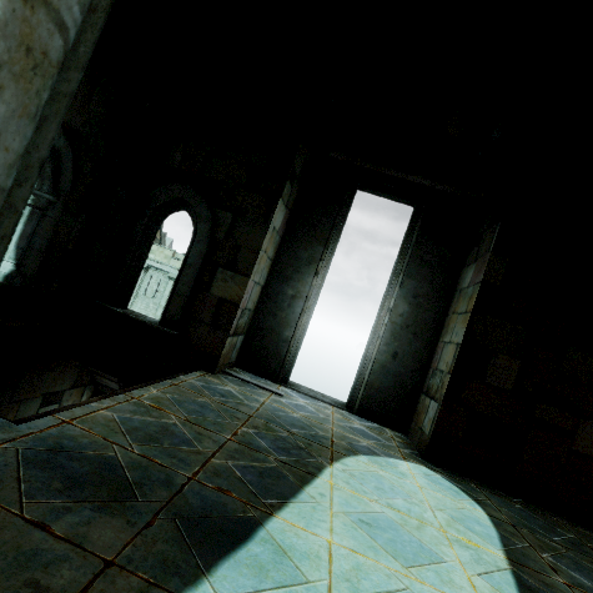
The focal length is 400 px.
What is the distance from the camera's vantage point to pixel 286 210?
21.7 ft

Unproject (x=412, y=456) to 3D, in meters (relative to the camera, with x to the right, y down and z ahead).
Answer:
(1.53, 2.10, 5.43)

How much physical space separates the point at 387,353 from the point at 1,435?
219 inches

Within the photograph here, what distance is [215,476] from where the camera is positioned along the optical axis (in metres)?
2.76

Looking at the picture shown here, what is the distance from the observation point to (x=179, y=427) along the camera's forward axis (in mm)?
3358

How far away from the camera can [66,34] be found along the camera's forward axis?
0.58 m

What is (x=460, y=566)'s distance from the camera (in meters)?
2.83

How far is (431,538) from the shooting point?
122 inches

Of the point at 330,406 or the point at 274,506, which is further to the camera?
the point at 330,406

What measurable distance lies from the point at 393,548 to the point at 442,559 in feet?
1.29

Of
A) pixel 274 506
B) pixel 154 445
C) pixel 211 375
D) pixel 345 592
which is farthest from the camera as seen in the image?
pixel 211 375

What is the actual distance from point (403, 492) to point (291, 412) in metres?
1.82

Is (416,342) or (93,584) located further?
(416,342)

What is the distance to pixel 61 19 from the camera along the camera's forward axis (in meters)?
0.56

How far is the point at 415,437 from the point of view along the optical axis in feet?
20.3

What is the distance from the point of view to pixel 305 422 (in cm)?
507

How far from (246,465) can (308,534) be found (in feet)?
2.67

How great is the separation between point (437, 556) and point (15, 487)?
8.63ft

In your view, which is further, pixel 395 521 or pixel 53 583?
pixel 395 521

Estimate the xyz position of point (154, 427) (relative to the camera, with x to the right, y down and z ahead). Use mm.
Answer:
(-1122, 1023, 3163)

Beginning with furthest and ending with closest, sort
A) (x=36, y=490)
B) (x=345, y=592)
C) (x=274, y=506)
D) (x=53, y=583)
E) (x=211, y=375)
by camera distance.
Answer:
1. (x=211, y=375)
2. (x=274, y=506)
3. (x=345, y=592)
4. (x=36, y=490)
5. (x=53, y=583)

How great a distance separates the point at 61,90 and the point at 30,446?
2246mm

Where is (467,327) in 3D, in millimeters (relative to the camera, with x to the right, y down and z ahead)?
(2328, 411, 5545)
